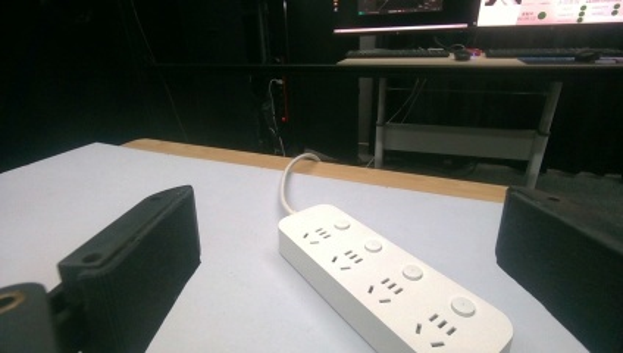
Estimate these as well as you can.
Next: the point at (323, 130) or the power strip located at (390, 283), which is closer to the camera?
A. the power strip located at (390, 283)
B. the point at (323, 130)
A.

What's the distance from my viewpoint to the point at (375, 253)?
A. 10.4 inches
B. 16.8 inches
A.

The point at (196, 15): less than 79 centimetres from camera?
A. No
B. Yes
A.

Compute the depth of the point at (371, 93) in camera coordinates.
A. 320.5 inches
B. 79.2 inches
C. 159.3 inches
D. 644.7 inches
B.

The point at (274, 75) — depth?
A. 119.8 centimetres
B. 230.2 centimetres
A.

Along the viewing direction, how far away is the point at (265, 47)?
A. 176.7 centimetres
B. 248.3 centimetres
A.

